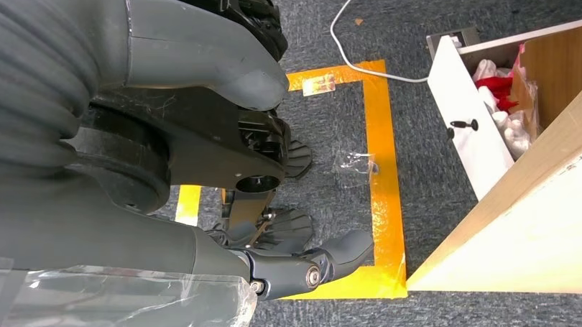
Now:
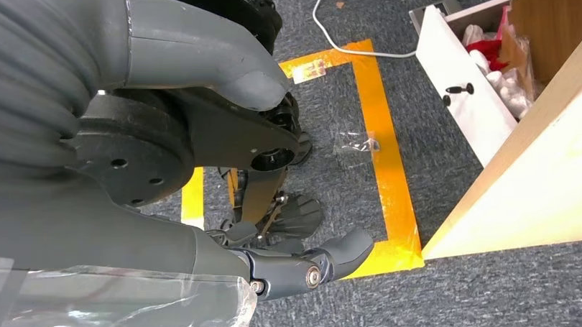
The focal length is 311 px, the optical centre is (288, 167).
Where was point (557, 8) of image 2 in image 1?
[572, 56]
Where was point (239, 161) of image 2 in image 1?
[223, 183]
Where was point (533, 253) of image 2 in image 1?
[519, 299]
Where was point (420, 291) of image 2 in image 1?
[400, 321]
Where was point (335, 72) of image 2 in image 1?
[344, 89]
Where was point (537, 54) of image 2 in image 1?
[546, 100]
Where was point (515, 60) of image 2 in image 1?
[523, 102]
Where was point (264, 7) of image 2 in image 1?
[270, 30]
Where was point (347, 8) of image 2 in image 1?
[365, 25]
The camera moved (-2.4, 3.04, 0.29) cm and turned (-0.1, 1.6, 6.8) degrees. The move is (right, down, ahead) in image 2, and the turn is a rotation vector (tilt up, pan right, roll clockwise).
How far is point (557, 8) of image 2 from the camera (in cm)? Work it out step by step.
Match in image 1: (572, 56)
Lens distortion: small
Without the rotation = (572, 56) rotated by (0.1, -1.6, -6.8) degrees = (542, 26)
Parallax in y = 26 - 8 = 18 px
Pixels from centre = 26 - 167 = -141 px
Depth = (focal length · move down - pixels from centre · move ahead) / parallax = (311 · 3.04 - (-141) · 0.29) / 18 = (945.44 - (-40.89)) / 18 = 986.33 / 18 = 54.8 cm
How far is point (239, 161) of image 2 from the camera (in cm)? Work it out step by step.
Match in image 1: (223, 183)
Lens distortion: small
Without the rotation = (223, 183) rotated by (0.1, -1.6, -6.8) degrees = (216, 191)
Parallax in y = 191 - 161 = 30 px
Pixels from centre = 191 - 167 = 24 px
Depth = (focal length · move down - pixels from centre · move ahead) / parallax = (311 · 3.04 - 24 · 0.29) / 30 = (945.44 - 6.96) / 30 = 938.48 / 30 = 31.3 cm
